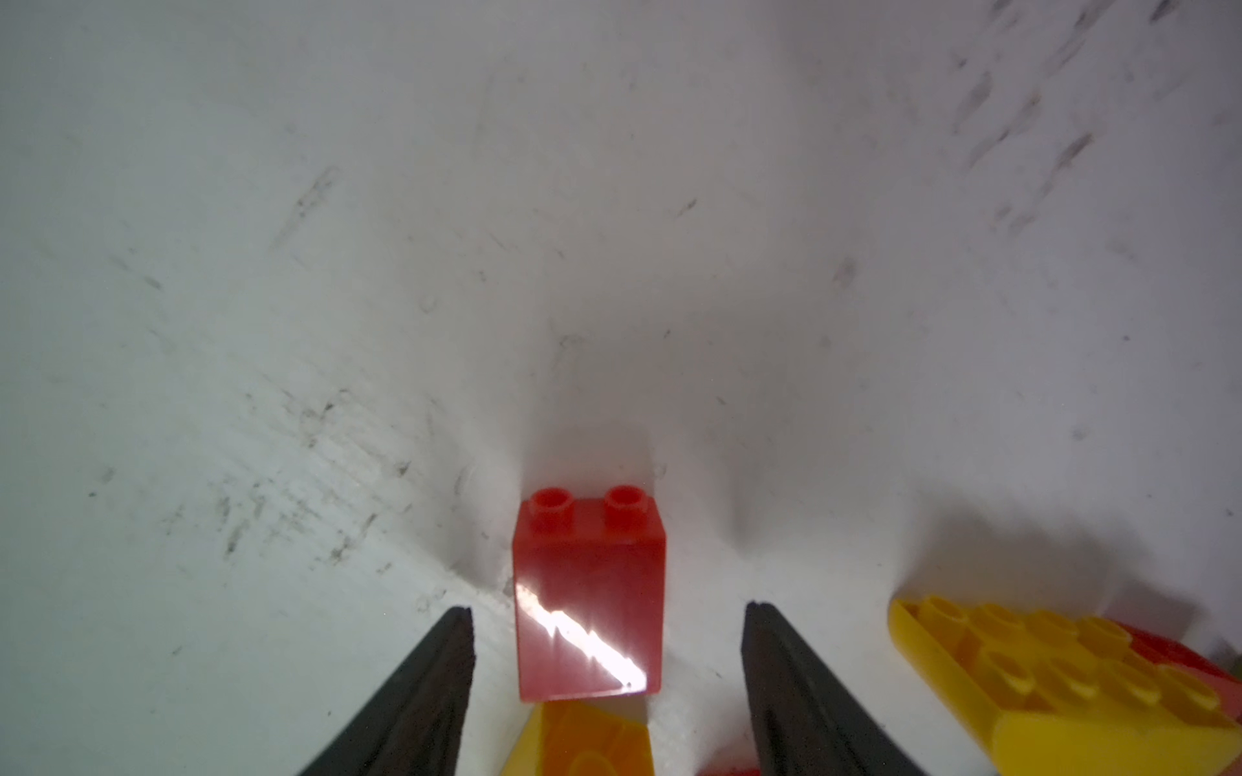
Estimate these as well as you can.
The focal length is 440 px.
Question: Estimate depth: the red lego @ (588, 545). Measure in cm. Number only.
Answer: 8.7

Question: Give me the width of the red lego @ (588, 545), please. Measure in cm. Number only.
Answer: 3.1

